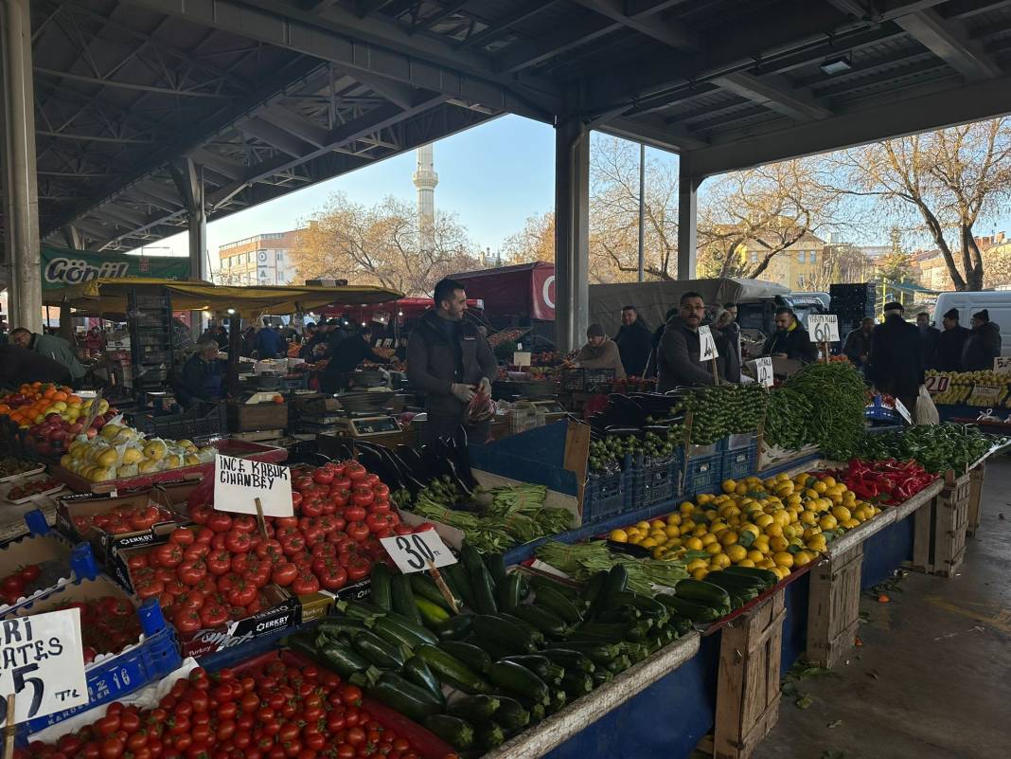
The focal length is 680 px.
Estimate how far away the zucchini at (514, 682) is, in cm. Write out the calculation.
Opposite edges: (487, 670), (549, 701)
Real size ≈ 21.6 cm
Size in the image = √((549 − 487)² + (701 − 670)²) = 69 px
Distance from the camera = focal length × real size / size in the image = 680 × 21.6 / 69 = 212.9 cm
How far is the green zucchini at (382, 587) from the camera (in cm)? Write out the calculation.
Opposite edges: (380, 563), (381, 610)
Real size ≈ 18.3 cm
Size in the image = √((381 − 380)² + (610 − 563)²) = 47 px
Distance from the camera = focal length × real size / size in the image = 680 × 18.3 / 47 = 264.8 cm
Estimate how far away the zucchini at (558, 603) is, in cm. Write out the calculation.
Opposite edges: (535, 589), (581, 618)
Real size ≈ 21.8 cm
Size in the image = √((581 − 535)² + (618 − 589)²) = 54 px
Distance from the camera = focal length × real size / size in the image = 680 × 21.8 / 54 = 274.5 cm
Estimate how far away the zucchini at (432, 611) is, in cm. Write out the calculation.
Opposite edges: (415, 600), (450, 617)
Real size ≈ 15.2 cm
Size in the image = √((450 − 415)² + (617 − 600)²) = 39 px
Distance from the camera = focal length × real size / size in the image = 680 × 15.2 / 39 = 265.0 cm
